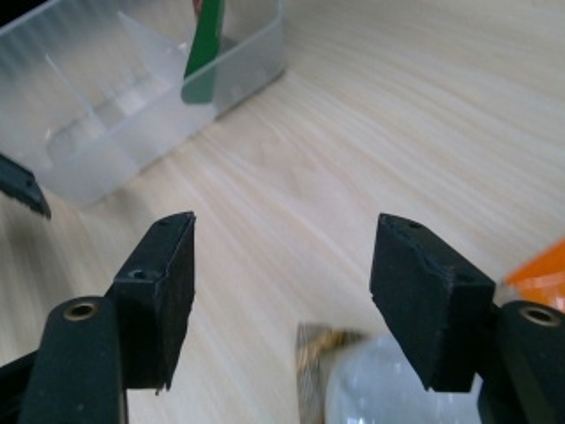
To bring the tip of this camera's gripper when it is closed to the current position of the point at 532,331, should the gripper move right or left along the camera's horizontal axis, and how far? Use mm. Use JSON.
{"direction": "right", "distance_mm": 42}

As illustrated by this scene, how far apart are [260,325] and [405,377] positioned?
8.7 cm

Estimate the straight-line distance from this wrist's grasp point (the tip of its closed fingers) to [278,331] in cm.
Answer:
10.6

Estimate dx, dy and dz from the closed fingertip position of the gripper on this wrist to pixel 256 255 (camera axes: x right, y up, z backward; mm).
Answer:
(-14, -20, -119)

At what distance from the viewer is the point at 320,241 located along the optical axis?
0.230 m

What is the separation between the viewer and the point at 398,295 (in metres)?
0.090

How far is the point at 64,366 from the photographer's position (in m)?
0.051

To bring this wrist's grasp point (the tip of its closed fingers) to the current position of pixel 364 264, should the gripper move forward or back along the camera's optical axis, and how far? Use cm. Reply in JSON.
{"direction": "forward", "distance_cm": 10.4}

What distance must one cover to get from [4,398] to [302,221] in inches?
7.56

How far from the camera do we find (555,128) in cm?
24.5

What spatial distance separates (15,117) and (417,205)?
1.081ft

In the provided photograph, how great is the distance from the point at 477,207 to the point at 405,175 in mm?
44

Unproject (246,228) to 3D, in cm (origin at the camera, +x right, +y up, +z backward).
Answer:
(-2.4, -1.1, -24.5)

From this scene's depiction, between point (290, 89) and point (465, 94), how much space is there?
12.8 centimetres

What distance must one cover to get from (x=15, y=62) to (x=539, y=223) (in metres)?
0.390

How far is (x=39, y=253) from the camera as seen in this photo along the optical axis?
26.8 cm

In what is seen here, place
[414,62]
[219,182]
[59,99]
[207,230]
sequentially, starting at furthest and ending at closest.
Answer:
[59,99]
[414,62]
[219,182]
[207,230]

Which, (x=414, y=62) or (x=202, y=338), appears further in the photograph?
(x=414, y=62)

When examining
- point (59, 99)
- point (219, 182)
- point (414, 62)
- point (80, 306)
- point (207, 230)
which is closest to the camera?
point (80, 306)

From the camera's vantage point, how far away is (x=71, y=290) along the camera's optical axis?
24.3 cm

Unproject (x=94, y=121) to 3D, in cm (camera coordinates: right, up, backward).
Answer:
(-17.8, 8.6, -34.9)

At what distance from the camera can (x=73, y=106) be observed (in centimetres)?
34.7

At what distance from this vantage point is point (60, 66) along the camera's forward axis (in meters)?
0.323

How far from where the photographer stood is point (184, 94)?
26.8cm

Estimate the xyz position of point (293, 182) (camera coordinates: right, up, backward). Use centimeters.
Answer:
(0.7, 2.0, -26.0)

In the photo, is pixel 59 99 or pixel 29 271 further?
pixel 59 99

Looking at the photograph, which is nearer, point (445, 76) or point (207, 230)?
point (207, 230)
